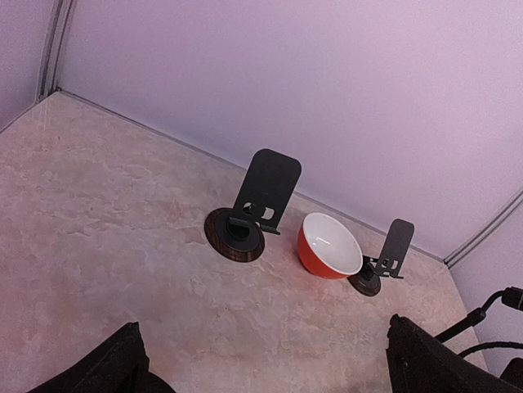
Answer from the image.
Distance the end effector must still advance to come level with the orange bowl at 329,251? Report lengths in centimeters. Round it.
approximately 31 cm
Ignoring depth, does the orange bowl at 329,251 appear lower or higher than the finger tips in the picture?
higher
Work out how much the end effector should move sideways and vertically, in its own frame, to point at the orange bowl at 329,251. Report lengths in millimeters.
right: 111 mm, down: 196 mm
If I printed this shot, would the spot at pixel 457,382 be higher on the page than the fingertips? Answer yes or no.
no
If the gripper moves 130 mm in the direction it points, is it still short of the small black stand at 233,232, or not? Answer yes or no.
yes
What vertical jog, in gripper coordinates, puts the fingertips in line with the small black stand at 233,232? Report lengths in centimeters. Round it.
down: 13 cm
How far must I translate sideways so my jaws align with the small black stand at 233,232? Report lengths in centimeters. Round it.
left: 4 cm
